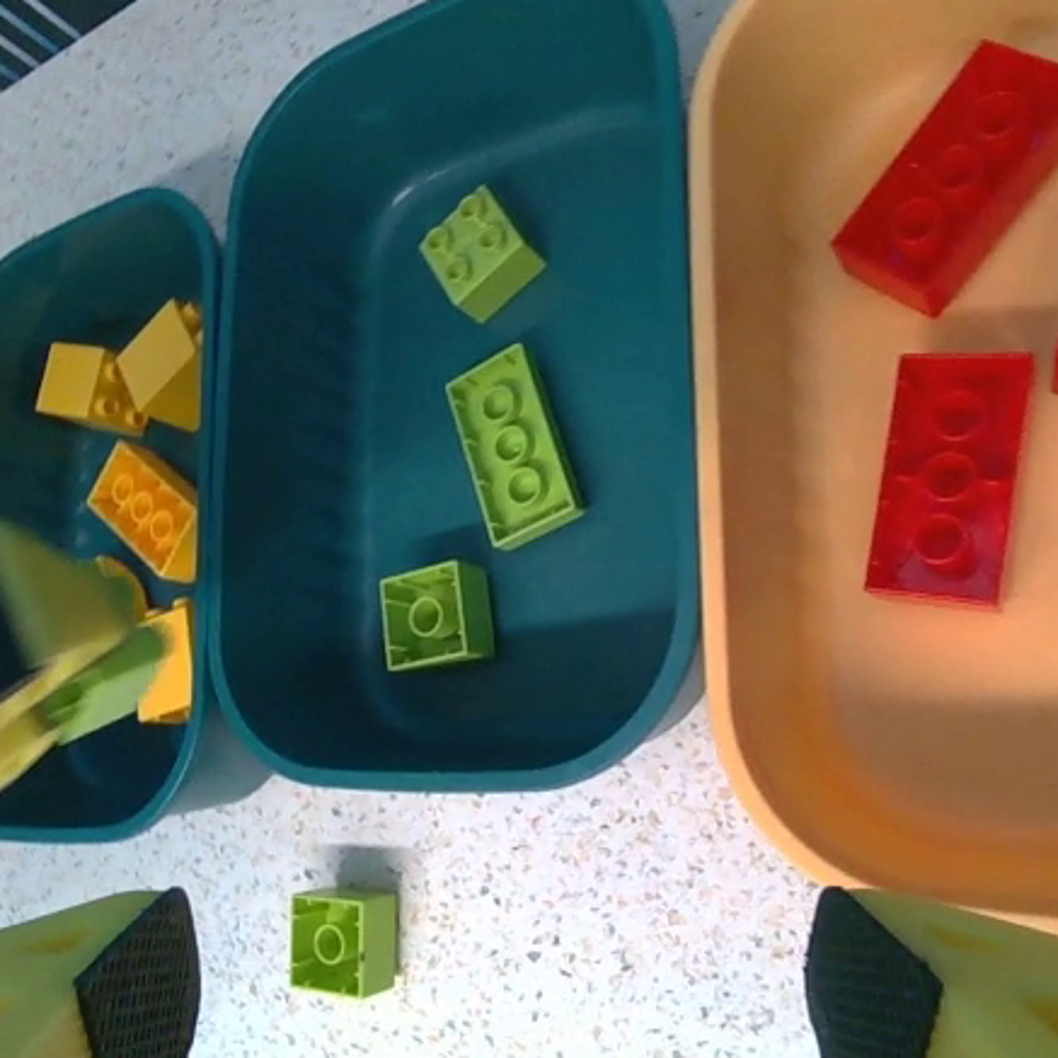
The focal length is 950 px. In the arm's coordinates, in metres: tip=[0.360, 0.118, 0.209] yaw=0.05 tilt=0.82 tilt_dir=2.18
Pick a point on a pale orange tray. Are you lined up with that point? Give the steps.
Pale orange tray: at (778, 480)
Spot straight below the gripper: (809, 851)
Offset right in the image ≈ -0.008 m
Offset up in the image ≈ 0.096 m
Image right, in the arm's axes = (cos(yaw), sin(yaw)) = (cos(0.05), sin(0.05)) = (0.999, 0.050)
Image up, in the arm's axes = (-sin(yaw), cos(yaw)) = (-0.050, 0.999)
Move = offset right × image right + offset up × image up = -0.008 × (0.999, 0.050) + 0.096 × (-0.050, 0.999) = (-0.013, 0.096) m
Goal = tip + move = (0.360, 0.118) + (-0.013, 0.096) = (0.347, 0.214) m
Distance to move = √((-0.013)² + 0.096²) = 0.097 m
Lined up (within 0.02 m)? 0.097 ≥ 0.02, so no
